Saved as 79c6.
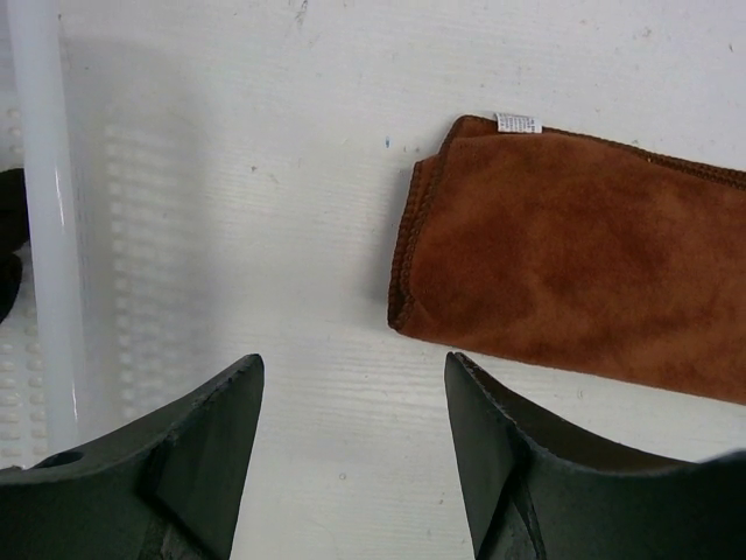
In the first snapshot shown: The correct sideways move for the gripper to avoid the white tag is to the left.
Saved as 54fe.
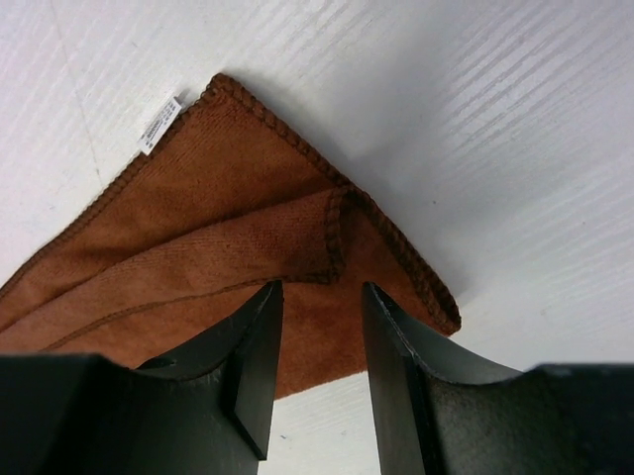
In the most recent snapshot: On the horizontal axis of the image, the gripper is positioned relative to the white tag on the right.
